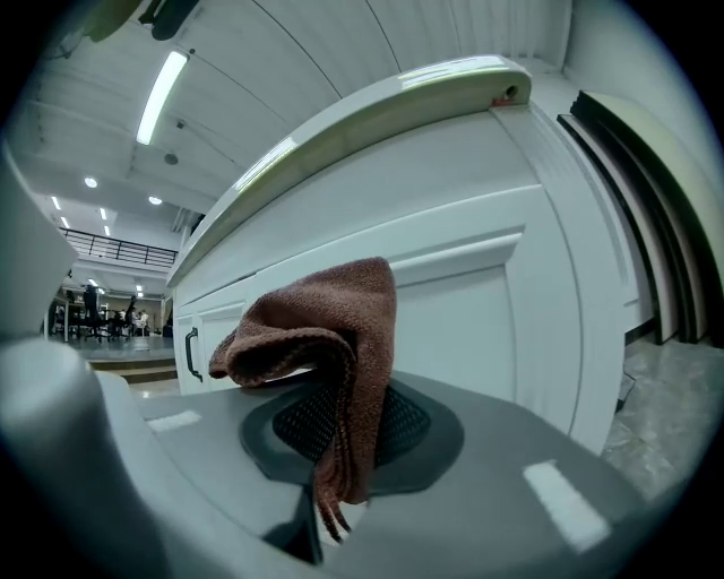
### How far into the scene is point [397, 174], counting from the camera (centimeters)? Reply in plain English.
Close to 13.3 cm.

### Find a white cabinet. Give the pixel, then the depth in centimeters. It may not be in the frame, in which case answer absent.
[485, 295], 10.1 cm

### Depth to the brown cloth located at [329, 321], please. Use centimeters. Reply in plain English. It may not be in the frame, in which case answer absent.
It's 8.3 cm away.

